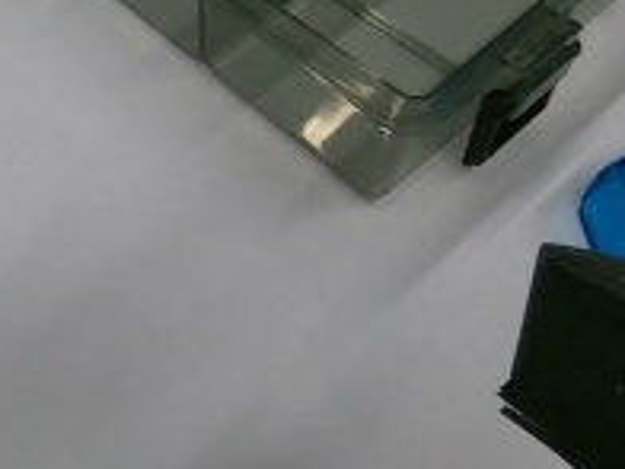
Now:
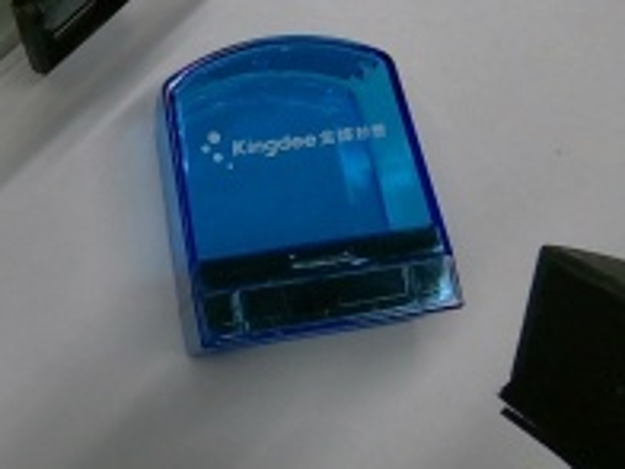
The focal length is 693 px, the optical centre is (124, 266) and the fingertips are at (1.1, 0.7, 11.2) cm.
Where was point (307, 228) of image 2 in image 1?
out of view
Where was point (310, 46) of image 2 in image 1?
out of view
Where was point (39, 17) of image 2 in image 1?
[509, 108]
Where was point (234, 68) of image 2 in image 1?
out of view
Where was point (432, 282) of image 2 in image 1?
out of view
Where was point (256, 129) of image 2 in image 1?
out of view
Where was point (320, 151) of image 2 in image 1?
out of view
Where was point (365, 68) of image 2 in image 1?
out of view
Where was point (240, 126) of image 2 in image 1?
out of view
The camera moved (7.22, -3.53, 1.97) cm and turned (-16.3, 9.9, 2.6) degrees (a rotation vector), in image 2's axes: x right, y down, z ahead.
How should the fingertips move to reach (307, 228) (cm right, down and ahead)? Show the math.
Same point in image 1: out of view, so can't triangulate
Depth: about 12.9 cm
Right of the camera = (x - centre x) * depth / focal length = (307 - 124) * 12.9 / 693 = 3.4 cm
Down from the camera = (y - centre y) * depth / focal length = (228 - 266) * 12.9 / 693 = -0.7 cm
From the fingertips = (right, down, depth) - fingertips = (3.4, -0.7, 12.9) - (1.1, 0.7, 11.2) = (2.3, -1.4, 1.7) cm
Between the fingers? no
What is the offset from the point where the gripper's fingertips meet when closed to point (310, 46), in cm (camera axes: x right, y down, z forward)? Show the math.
Same point in image 1: out of view, so can't triangulate
Depth: about 13.9 cm
Right of the camera = (x - centre x) * depth / focal length = (310 - 124) * 13.9 / 693 = 3.7 cm
Down from the camera = (y - centre y) * depth / focal length = (46 - 266) * 13.9 / 693 = -4.4 cm
From the fingertips = (right, down, depth) - fingertips = (3.7, -4.4, 13.9) - (1.1, 0.7, 11.2) = (2.6, -5.1, 2.7) cm
Between the fingers? no
